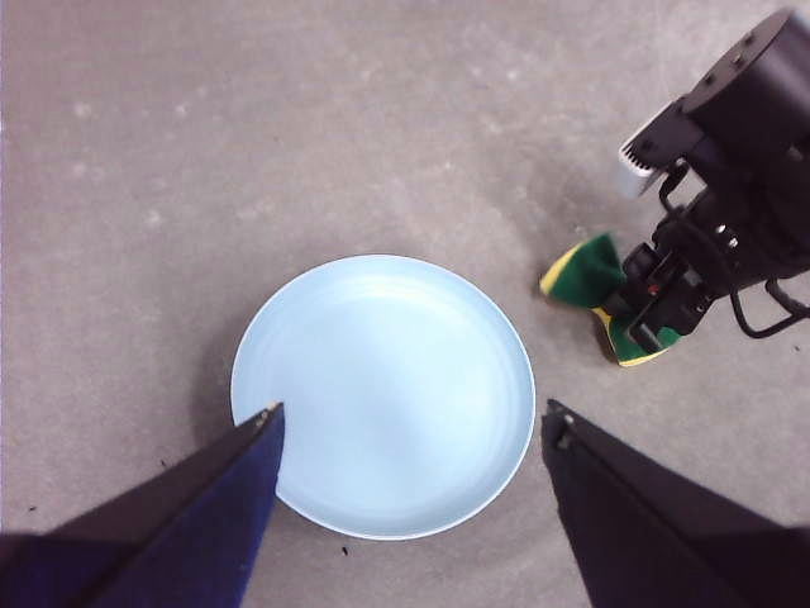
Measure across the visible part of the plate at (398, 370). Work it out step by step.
Physical size ≈ 20.1 cm
Opposite edges: (313, 270), (460, 522)
Size in the image = √((460 − 313)² + (522 − 270)²) = 292 px
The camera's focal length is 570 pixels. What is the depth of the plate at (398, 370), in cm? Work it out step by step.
Distance = focal length × physical size ÷ size in the image = 570 × 20.1 ÷ 292 = 39.2 cm
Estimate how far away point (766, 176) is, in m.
0.29
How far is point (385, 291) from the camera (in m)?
0.44
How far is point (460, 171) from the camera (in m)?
0.54
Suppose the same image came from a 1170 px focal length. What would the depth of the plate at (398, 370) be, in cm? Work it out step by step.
Distance = focal length × physical size ÷ size in the image = 1170 × 20.1 ÷ 292 = 80.5 cm
